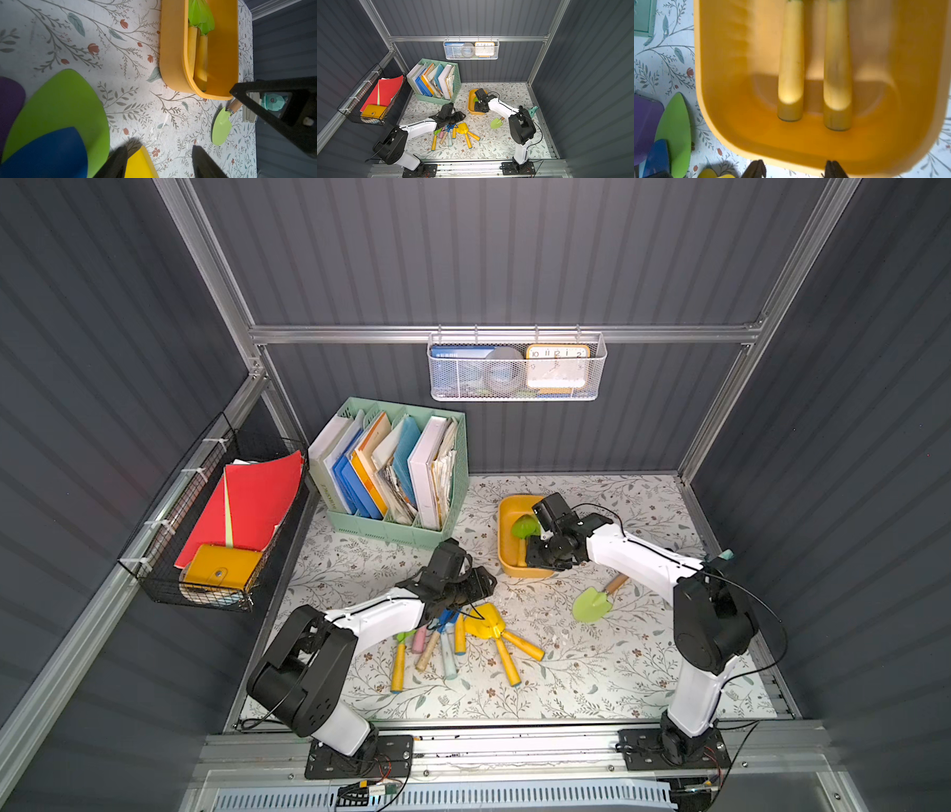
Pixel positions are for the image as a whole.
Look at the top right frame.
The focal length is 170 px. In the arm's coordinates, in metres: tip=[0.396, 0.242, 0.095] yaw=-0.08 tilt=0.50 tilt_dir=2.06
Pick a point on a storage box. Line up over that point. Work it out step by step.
Storage box: pixel (723, 30)
Spot straight below the gripper: (812, 138)
Offset right in the image: about -0.083 m
Offset up in the image: about 0.085 m
Image right, in the arm's axes = (cos(yaw), sin(yaw)) = (cos(-0.08), sin(-0.08)) = (0.997, -0.080)
Image up, in the arm's axes = (-sin(yaw), cos(yaw)) = (0.080, 0.997)
Move = offset right * image right + offset up * image up = -0.083 * (0.997, -0.080) + 0.085 * (0.080, 0.997) = (-0.076, 0.091) m
Target = tip + move = (0.396, 0.242) + (-0.076, 0.091) = (0.320, 0.333) m
Length of the move = sqrt((-0.076)^2 + 0.091^2) = 0.119 m
Lined up before the move (within 0.02 m)? 0.119 >= 0.02, so no
